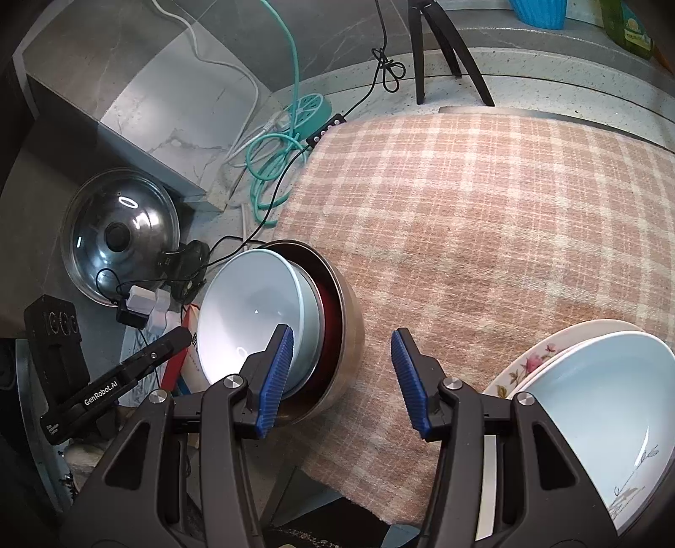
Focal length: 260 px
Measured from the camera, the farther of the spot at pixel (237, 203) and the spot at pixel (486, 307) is the spot at pixel (237, 203).
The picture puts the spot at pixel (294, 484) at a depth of 196 mm.
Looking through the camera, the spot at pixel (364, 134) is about 304 mm away.
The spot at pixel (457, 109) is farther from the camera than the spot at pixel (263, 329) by 91 mm.
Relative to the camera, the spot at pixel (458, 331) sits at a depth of 179 mm.
